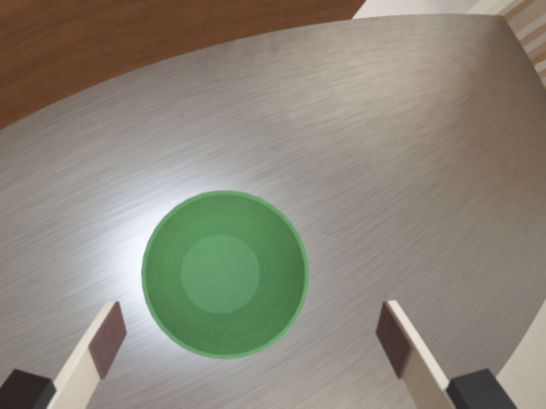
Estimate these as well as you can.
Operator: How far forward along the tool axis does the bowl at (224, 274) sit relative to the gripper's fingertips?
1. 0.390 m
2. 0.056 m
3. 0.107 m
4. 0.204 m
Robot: 3. 0.107 m
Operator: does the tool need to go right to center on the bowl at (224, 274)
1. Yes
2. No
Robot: 2. No
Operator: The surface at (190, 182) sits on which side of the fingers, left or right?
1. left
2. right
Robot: 1. left
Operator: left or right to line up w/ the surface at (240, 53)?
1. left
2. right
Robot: 1. left
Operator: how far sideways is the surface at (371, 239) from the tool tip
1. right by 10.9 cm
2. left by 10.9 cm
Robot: 1. right by 10.9 cm
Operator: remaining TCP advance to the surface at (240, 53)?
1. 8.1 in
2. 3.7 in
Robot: 1. 8.1 in
